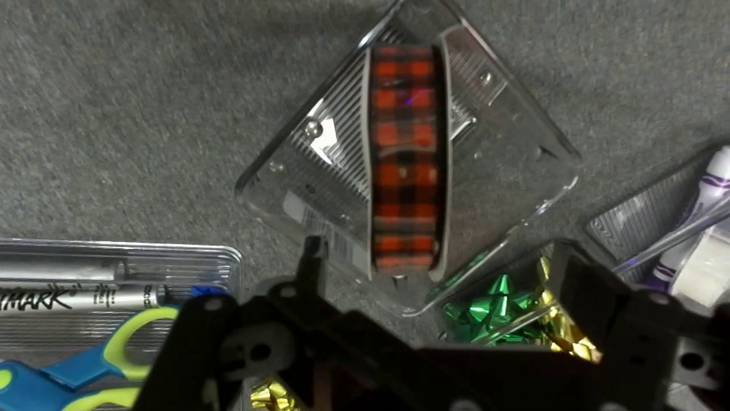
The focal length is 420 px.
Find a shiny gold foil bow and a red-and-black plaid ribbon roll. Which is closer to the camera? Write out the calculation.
Shiny gold foil bow: pixel (563, 338), depth ≈ 25.0 cm
Red-and-black plaid ribbon roll: pixel (406, 84), depth ≈ 13.1 cm
Comparison: 13.1 < 25.0
Closer: red-and-black plaid ribbon roll
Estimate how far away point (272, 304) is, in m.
0.11
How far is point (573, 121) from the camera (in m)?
0.24
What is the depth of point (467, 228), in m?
0.27
